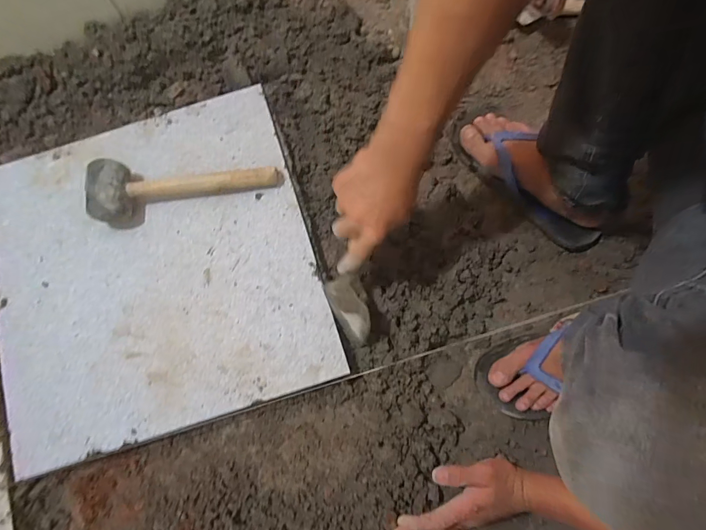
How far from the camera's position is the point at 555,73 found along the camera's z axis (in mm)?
676

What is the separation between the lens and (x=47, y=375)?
52.8 centimetres

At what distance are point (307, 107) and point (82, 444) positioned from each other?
0.607 m

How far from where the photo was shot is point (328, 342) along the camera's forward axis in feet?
1.736

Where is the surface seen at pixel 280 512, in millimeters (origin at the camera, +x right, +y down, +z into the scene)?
(-102, 348, 497)

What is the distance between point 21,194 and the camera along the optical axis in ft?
1.984

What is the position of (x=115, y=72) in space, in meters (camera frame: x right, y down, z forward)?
(-0.422, -0.338, 0.667)

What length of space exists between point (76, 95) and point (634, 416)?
88.6 cm

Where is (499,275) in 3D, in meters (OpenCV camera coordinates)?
(0.224, 0.018, 0.575)

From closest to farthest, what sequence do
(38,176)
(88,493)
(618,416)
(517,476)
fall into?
(618,416)
(517,476)
(88,493)
(38,176)

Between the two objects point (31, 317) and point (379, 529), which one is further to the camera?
point (31, 317)

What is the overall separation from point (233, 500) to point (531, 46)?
879 millimetres

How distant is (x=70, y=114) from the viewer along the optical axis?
0.675m

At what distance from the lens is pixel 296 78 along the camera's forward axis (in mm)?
654

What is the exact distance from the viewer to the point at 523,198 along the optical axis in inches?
23.33

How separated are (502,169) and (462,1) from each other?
333 millimetres

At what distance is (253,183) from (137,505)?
496 mm

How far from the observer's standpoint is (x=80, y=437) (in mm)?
503

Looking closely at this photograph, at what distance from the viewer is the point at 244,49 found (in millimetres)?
674

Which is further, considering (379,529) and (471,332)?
(471,332)

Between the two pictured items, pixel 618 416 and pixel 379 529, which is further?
pixel 379 529

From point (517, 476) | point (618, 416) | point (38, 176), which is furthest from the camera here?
point (38, 176)

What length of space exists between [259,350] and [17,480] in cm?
37.4
